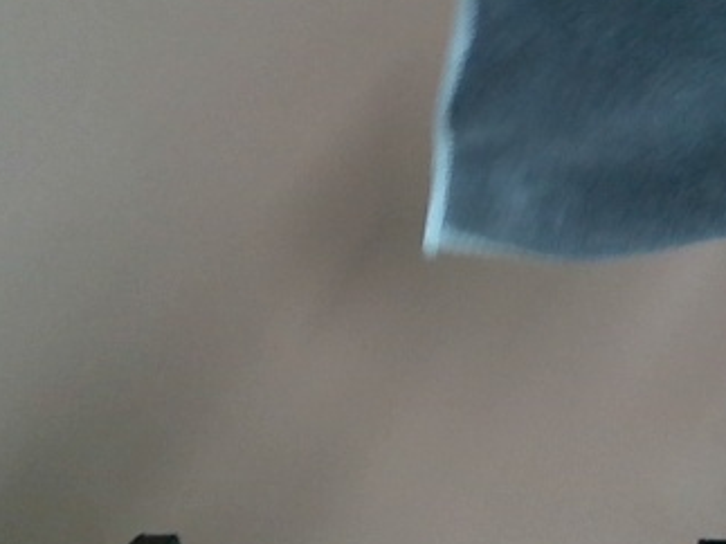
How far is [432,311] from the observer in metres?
0.486

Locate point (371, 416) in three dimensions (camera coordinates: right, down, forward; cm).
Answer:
(0.6, 7.6, 46.8)

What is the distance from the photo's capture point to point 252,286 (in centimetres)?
44.0

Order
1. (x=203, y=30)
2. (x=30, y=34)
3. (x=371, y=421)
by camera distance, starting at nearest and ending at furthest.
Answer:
(x=30, y=34) < (x=203, y=30) < (x=371, y=421)

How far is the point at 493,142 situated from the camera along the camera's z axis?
26.5 cm

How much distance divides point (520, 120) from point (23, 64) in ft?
0.781

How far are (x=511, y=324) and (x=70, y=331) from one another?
9.43 inches

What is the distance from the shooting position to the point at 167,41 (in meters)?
0.424

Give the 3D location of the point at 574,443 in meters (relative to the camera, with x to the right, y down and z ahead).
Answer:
(0.132, 0.107, 0.536)

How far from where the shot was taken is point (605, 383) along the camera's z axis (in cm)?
55.0

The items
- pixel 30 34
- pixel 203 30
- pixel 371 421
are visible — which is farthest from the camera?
pixel 371 421

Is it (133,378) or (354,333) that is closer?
(133,378)

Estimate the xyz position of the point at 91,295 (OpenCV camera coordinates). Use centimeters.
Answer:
(-11.8, 1.0, 40.8)

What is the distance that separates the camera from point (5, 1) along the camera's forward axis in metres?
0.392

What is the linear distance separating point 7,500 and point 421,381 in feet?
0.665

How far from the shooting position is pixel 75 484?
40.5 centimetres

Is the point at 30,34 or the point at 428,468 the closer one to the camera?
the point at 30,34

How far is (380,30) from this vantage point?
18.71 inches

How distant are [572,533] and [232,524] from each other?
0.714 ft

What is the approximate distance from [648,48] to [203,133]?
247 millimetres

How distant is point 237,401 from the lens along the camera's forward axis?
0.436m

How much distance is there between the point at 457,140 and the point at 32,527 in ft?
0.845

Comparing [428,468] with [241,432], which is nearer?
[241,432]
